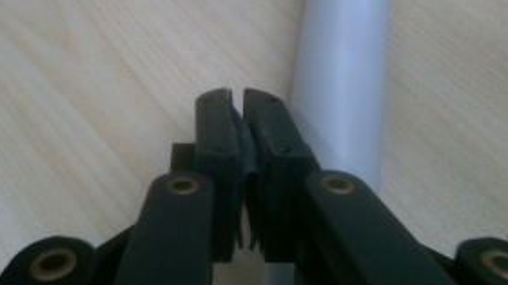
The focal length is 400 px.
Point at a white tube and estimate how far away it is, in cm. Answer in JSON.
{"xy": [340, 82], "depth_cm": 9.7}
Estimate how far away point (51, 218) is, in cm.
11.4
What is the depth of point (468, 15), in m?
0.14
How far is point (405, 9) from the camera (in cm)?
13.9
